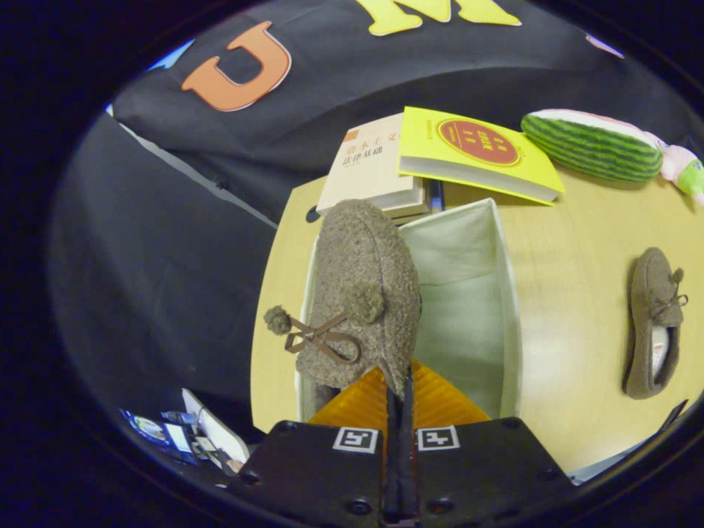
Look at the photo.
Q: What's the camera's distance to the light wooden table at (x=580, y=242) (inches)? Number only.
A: 9.4
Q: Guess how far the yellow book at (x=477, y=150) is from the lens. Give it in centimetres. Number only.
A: 27.8
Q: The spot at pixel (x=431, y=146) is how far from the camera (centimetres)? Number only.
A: 28.1
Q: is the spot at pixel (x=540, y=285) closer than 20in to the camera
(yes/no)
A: Yes.
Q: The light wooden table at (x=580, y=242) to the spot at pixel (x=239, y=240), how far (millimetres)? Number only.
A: 1004
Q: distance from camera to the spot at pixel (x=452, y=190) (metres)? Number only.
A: 0.409
